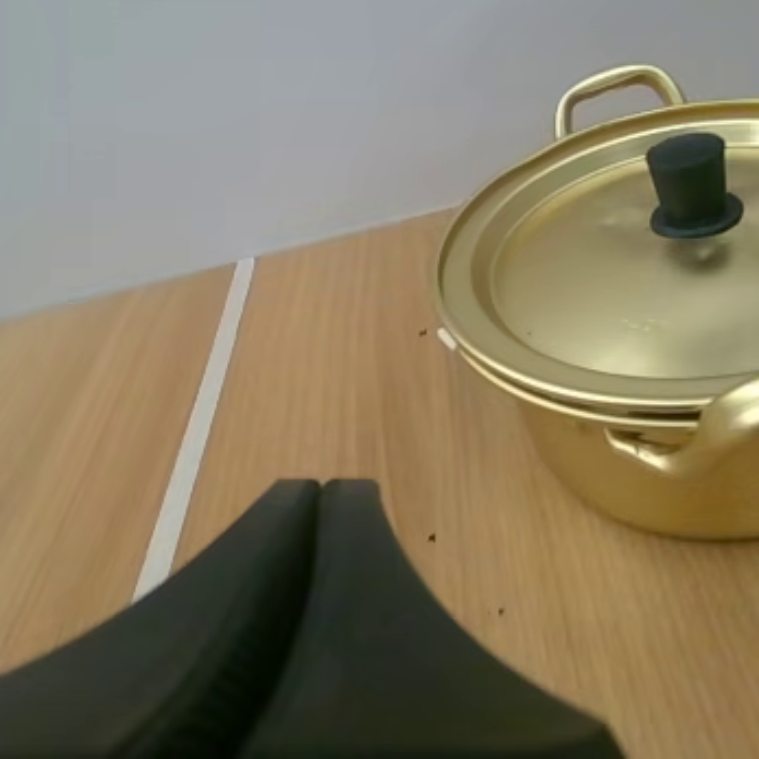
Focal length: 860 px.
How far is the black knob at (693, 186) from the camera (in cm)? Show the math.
Physical span ~ 3.2 cm
Edge pixels: (689, 132), (697, 236)
Apparent span = sqrt((697 - 689)**2 + (236 - 132)**2) = 104 px
Distance from the camera = focal length * physical span / apparent span = 860 * 3.2 / 104 = 26.5 cm
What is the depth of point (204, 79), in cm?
44.1
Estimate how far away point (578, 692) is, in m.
0.229
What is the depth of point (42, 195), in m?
0.479
